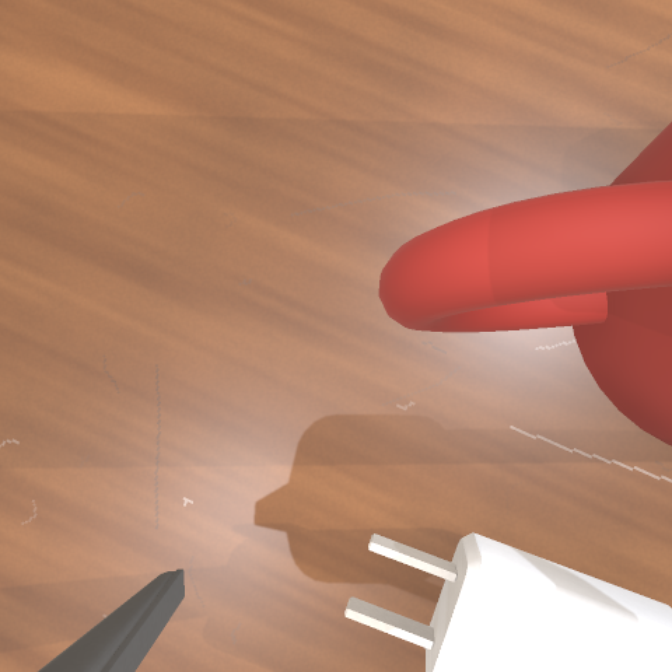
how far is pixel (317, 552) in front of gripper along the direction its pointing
Around 0.025 m.

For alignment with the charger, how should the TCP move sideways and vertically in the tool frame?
0.010 m right and 0.005 m down.

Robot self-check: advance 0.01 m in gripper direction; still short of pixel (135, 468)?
Yes.

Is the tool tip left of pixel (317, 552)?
No.

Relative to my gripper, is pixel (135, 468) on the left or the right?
Left.

